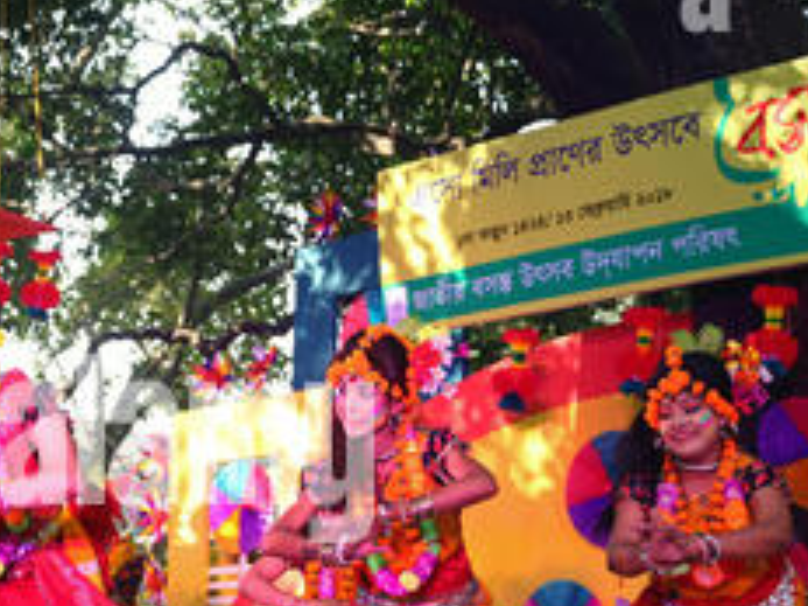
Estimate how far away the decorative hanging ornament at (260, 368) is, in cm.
1127.7
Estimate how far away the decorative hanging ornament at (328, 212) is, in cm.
1053.1
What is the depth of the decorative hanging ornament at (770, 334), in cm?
633.2
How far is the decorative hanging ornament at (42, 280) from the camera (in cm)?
557.6
